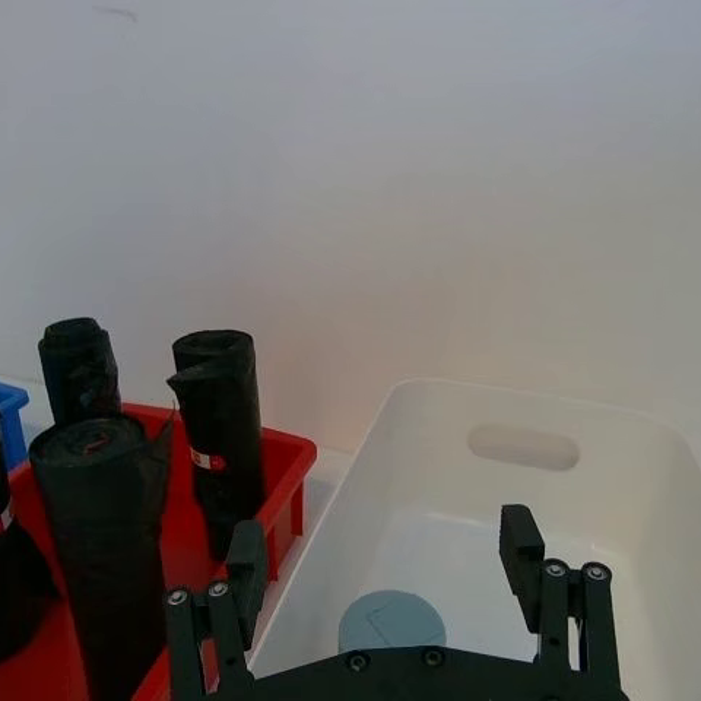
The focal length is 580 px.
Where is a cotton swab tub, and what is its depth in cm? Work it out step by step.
Location: (393, 625)
Opposite edges: (340, 622), (440, 615)
Size in pixels = sqrt((440 - 340)**2 + (622 - 615)**2) = 100 px
Real size ~ 4.7 cm
Distance = focal length * real size / size in pixels = 580 * 4.7 / 100 = 27.3 cm
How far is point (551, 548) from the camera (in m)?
0.41
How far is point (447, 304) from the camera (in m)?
0.44
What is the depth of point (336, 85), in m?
0.41
